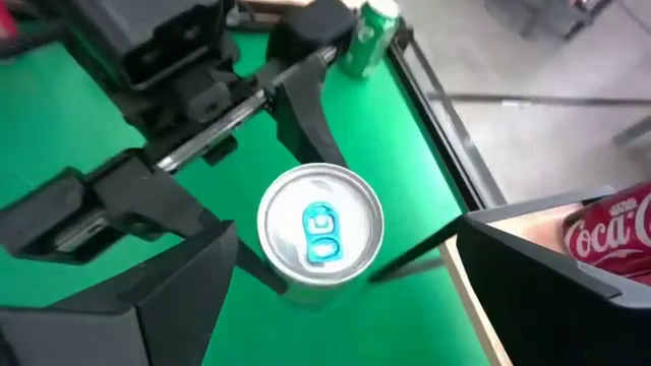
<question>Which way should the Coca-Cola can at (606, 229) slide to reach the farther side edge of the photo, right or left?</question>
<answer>Left.</answer>
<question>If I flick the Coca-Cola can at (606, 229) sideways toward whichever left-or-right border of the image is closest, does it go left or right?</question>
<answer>Right.</answer>
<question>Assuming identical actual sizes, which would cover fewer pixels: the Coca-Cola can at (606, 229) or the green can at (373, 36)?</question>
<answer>The green can.</answer>
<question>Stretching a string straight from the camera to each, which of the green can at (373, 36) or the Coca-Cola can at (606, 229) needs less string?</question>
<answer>The Coca-Cola can.</answer>
